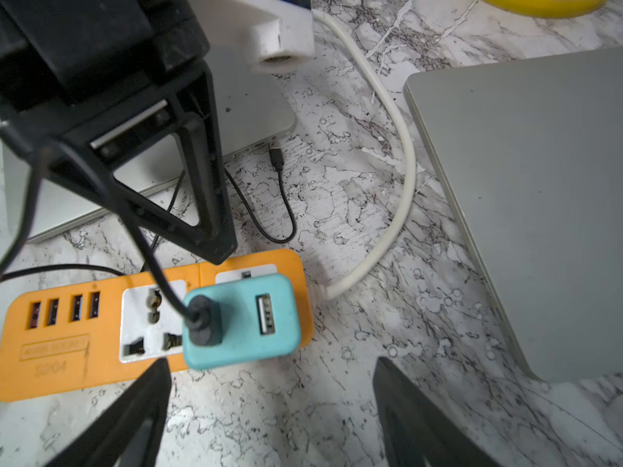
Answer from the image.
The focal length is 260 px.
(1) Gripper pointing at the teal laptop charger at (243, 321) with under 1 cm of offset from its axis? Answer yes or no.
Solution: no
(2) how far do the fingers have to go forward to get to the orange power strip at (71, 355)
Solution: approx. 2.7 cm
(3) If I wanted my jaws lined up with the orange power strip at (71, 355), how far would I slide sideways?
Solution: left: 10.2 cm
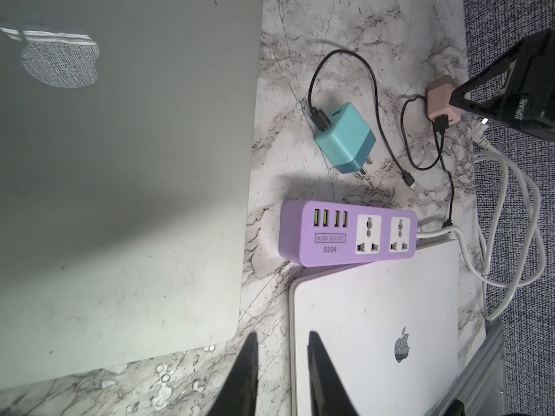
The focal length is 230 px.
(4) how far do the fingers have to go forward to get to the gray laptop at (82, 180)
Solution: approx. 5.0 cm
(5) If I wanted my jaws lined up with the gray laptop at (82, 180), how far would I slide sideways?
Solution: left: 10.0 cm
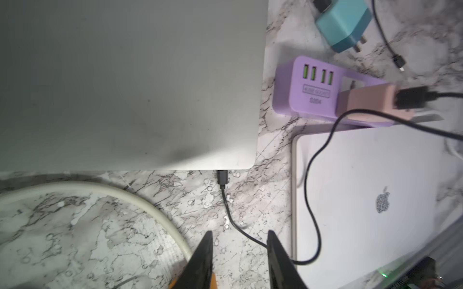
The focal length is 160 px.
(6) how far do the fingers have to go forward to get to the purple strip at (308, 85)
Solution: approx. 10.2 cm
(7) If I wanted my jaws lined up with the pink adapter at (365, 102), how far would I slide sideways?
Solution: right: 11.4 cm
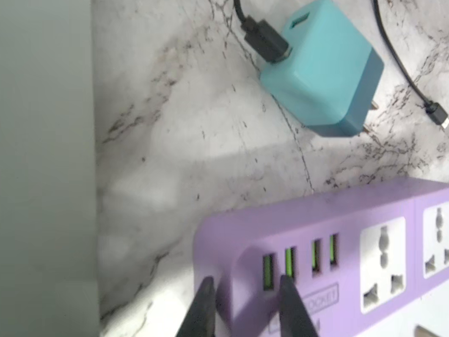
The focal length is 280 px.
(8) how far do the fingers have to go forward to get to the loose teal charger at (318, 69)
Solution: approx. 4.0 cm
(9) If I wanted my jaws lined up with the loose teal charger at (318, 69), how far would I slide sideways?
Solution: right: 2.9 cm
